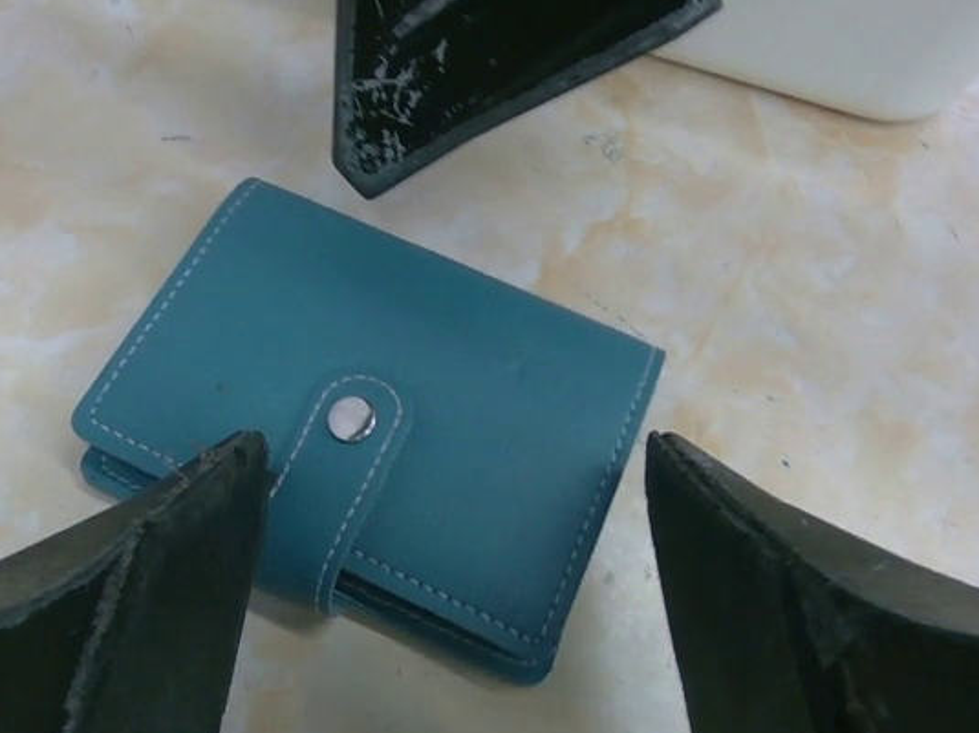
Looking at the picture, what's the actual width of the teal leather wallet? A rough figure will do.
102 mm

